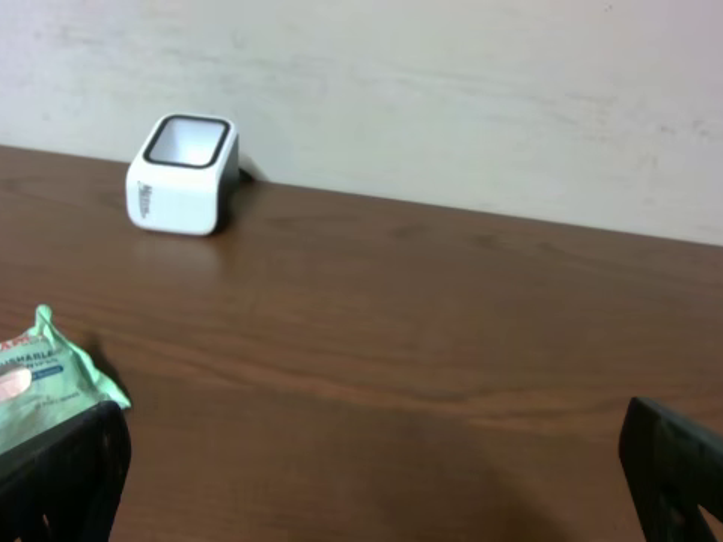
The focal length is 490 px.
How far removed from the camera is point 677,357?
0.398 meters

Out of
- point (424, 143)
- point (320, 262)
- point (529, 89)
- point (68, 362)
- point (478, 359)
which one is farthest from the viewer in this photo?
point (424, 143)

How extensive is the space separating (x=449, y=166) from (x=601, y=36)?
20.5 centimetres

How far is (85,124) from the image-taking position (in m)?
0.609

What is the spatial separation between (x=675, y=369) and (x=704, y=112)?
31.8 centimetres

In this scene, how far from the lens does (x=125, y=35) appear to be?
21.68 inches

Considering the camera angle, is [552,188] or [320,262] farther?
[552,188]

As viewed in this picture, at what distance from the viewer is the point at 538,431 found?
0.316 metres

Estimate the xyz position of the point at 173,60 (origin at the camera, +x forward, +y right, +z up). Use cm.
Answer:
(55.9, -21.4, 24.1)

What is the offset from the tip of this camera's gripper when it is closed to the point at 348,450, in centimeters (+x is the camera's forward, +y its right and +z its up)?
(19.5, -0.8, -7.2)

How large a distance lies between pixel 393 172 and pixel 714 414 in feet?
1.309

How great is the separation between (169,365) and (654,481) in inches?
12.21

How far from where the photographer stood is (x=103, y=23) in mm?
547

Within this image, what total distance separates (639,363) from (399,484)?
23.5 centimetres

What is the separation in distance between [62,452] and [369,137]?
0.539 meters

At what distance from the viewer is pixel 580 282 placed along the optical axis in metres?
0.488

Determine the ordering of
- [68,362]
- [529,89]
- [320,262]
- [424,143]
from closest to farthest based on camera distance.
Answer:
[68,362] → [320,262] → [529,89] → [424,143]

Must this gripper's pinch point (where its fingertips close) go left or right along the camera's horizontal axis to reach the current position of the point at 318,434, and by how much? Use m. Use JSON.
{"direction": "left", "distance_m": 0.027}

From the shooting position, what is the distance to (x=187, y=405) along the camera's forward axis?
1.007 feet

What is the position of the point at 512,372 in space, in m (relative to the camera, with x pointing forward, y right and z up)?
(0.363, 0.113, -0.076)

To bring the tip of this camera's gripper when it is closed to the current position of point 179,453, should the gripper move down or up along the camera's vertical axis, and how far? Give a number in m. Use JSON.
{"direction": "down", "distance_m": 0.069}

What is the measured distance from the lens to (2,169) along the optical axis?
575 mm

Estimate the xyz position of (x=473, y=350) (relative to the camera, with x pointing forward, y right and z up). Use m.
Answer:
(0.380, 0.088, -0.062)

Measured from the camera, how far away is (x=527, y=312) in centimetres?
43.3

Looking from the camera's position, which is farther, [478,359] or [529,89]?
[529,89]

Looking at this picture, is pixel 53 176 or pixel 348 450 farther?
pixel 53 176

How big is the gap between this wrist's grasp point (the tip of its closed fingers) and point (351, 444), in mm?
212
